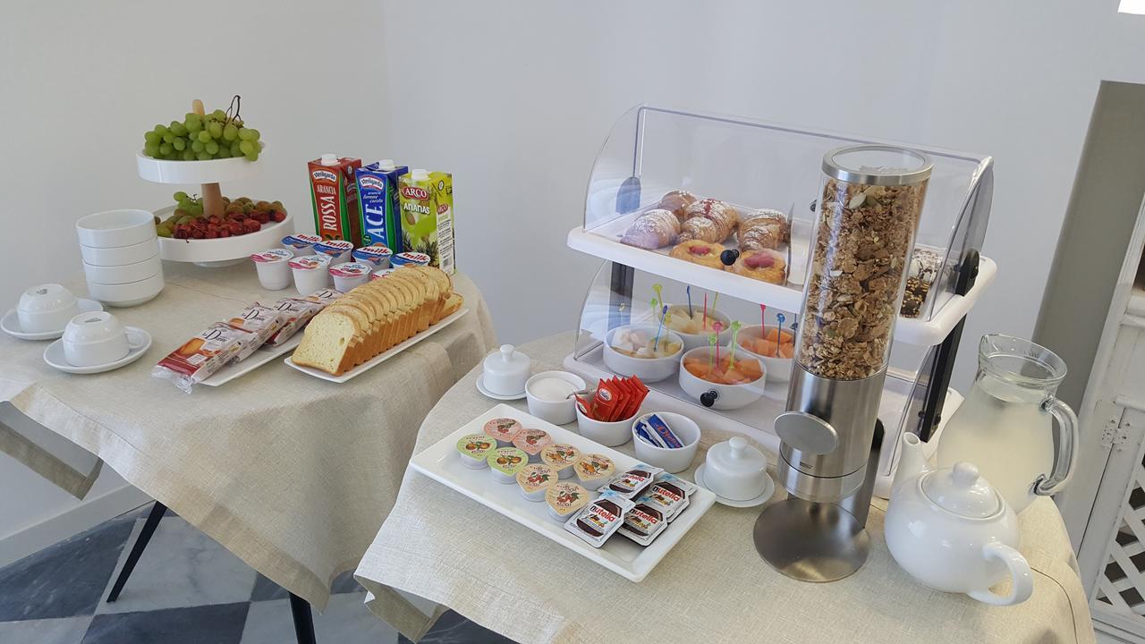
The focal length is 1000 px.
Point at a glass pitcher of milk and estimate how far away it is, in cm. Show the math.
Pixel: (1013, 423)
Opposite edges: (1009, 336), (1021, 510)
Size in the image = √((1021 - 1009)² + (510 - 336)²) = 174 px
True size ≈ 17.5 cm
Depth = focal length × true size / size in the image = 1000 × 17.5 / 174 = 100.6 cm
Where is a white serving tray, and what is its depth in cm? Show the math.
Pixel: (536, 512)
Opposite edges: (428, 447), (675, 543)
Size in the image = √((675 - 428)² + (543 - 447)²) = 265 px
True size ≈ 27.6 cm
Depth = focal length × true size / size in the image = 1000 × 27.6 / 265 = 104.2 cm
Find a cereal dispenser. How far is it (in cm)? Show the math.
Pixel: (842, 359)
Opposite edges: (804, 575), (879, 146)
Size in the image = √((879 - 804)² + (575 - 146)²) = 436 px
True size ≈ 41.4 cm
Depth = focal length × true size / size in the image = 1000 × 41.4 / 436 = 95.0 cm
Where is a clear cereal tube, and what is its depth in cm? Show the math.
Pixel: (859, 258)
Opposite edges: (836, 379), (884, 146)
Size in the image = √((884 - 836)² + (379 - 146)²) = 238 px
True size ≈ 22.0 cm
Depth = focal length × true size / size in the image = 1000 × 22.0 / 238 = 92.4 cm
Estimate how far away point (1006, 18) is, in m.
1.456
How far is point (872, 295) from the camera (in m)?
0.922
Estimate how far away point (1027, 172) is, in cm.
151.0
